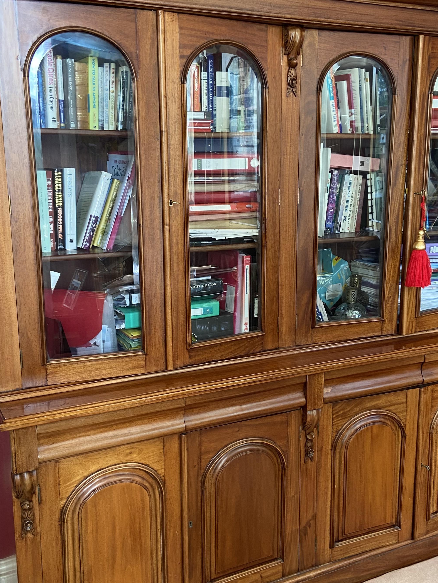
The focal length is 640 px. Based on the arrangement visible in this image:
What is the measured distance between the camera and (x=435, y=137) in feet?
7.21

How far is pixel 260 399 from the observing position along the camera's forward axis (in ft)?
6.63

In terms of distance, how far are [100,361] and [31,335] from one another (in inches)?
8.1

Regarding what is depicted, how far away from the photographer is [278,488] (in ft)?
6.92

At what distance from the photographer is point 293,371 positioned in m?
2.01

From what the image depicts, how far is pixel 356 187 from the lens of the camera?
2137 mm

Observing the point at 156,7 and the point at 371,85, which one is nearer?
the point at 156,7

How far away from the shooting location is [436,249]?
233 centimetres

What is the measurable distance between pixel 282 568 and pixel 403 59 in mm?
1732

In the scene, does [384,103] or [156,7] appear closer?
[156,7]

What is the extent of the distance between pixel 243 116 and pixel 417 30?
0.66 metres

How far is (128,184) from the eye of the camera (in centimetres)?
177

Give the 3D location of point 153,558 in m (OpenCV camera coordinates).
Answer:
(-0.20, 0.80, 1.94)

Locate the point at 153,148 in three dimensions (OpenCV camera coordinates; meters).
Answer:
(-0.18, -0.39, 1.75)

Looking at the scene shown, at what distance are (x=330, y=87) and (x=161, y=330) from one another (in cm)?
92

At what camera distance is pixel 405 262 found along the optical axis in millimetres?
2201

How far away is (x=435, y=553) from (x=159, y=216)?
1722 mm

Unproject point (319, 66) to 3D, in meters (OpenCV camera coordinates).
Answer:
(0.30, -0.68, 1.94)

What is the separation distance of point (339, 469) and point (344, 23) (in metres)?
1.45

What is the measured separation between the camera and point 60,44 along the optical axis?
1626mm
